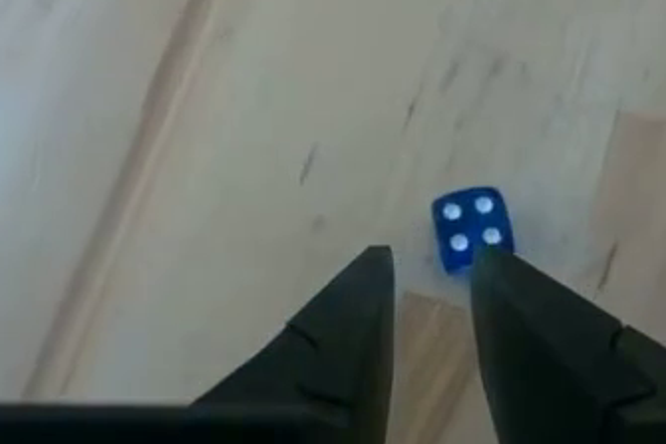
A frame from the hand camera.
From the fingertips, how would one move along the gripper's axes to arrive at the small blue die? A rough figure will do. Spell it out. right: one centimetre, up: zero centimetres, forward: two centimetres
